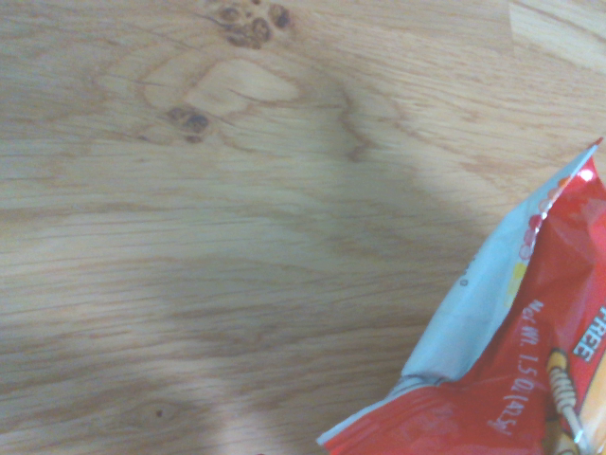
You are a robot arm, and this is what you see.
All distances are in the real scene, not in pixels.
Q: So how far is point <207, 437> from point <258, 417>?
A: 1.4cm
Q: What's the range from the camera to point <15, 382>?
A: 13.1cm
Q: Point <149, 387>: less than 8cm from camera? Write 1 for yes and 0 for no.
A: 0
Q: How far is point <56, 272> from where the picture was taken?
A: 13.7cm
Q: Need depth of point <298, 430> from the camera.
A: 15.7cm
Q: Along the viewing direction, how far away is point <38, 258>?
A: 13.6cm
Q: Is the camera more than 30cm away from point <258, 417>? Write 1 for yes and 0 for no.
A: 0
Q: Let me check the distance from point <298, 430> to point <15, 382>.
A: 7.2cm
